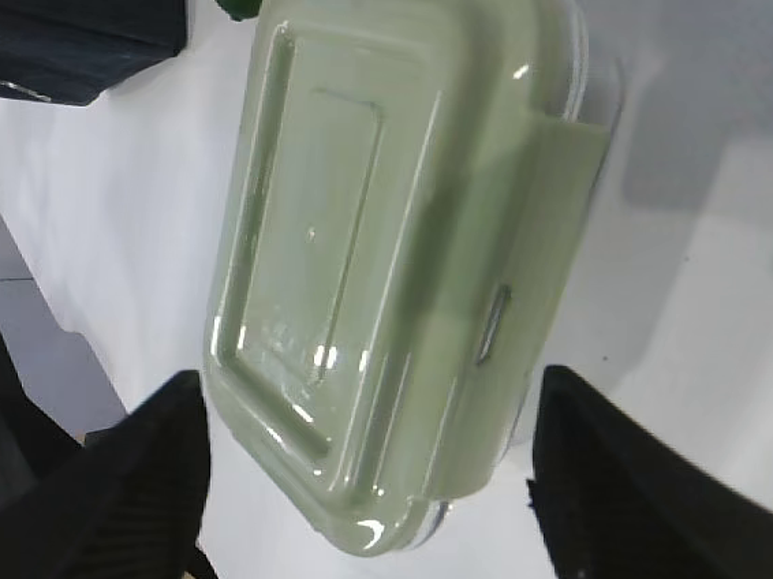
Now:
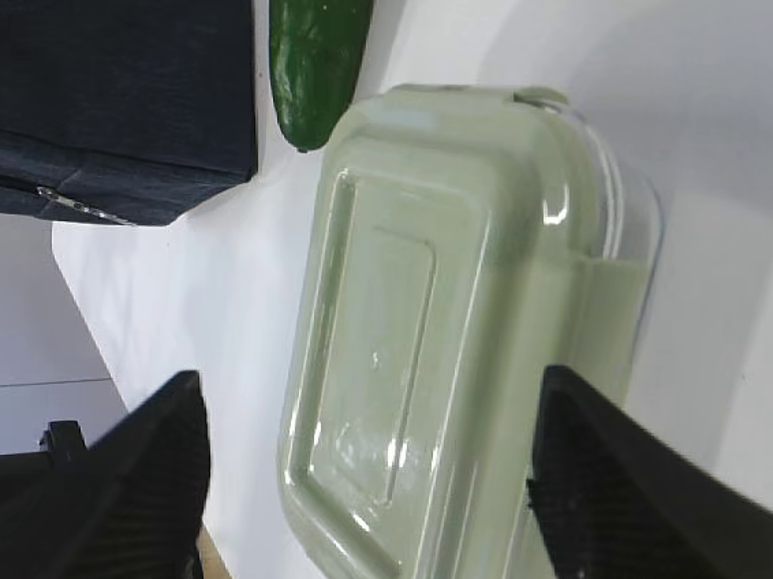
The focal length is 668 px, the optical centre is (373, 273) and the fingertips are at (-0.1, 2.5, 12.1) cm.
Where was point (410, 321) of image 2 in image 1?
[350, 192]
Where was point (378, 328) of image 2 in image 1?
[316, 201]
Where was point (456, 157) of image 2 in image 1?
[411, 5]
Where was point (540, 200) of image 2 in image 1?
[501, 51]
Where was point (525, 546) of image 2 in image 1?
[457, 422]
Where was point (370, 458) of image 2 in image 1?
[302, 339]
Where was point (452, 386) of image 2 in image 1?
[392, 260]
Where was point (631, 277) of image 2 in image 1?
[589, 141]
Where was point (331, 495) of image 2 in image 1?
[259, 375]
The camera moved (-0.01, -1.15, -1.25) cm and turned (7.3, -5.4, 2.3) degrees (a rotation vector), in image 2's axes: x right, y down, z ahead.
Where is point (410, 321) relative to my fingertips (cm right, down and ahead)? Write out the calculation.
Match in image 1: (350, 192)
Lens distortion: small
With the camera's turn undone = (350, 192) rotated by (-7.3, 5.4, -2.3) degrees = (412, 277)
Disparity in y = 277 - 321 = -44 px
Pixels from centre = 277 - 273 = 4 px
Depth = (focal length · move down - pixels from centre · move ahead) / disparity = (668 · (-1.15) - 4 · (-1.25)) / (-44) = (-768.2 - (-5)) / (-44) = -763.2 / (-44) = 17.3 cm
Right of the camera = (x - centre x) · depth / focal length = (410 - 373) · 17.3 / 668 = 1.0 cm
Down from the camera = (y - centre y) · depth / focal length = (321 - 273) · 17.3 / 668 = 1.2 cm
Offset = (right, down, depth) - fingertips = (1.0, 1.2, 17.3) - (-0.1, 2.5, 12.1) = (1.1, -1.3, 5.2) cm
Would closing now pinch that exact spot? no
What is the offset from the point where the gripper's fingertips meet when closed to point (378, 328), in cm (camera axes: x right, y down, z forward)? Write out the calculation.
Match in image 1: (316, 201)
Lens distortion: small
With the camera's turn undone = (316, 201) rotated by (-7.3, 5.4, -2.3) degrees = (378, 288)
Disparity in y = 288 - 328 = -40 px
Pixels from centre = 288 - 273 = 15 px
Depth = (focal length · move down - pixels from centre · move ahead) / disparity = (668 · (-1.15) - 15 · (-1.25)) / (-40) = (-768.2 - (-18.75)) / (-40) = -749.45 / (-40) = 18.7 cm
Right of the camera = (x - centre x) · depth / focal length = (378 - 373) · 18.7 / 668 = 0.1 cm
Down from the camera = (y - centre y) · depth / focal length = (328 - 273) · 18.7 / 668 = 1.5 cm
Offset = (right, down, depth) - fingertips = (0.1, 1.5, 18.7) - (-0.1, 2.5, 12.1) = (0.2, -1.0, 6.6) cm
Would closing now pinch that exact spot? no
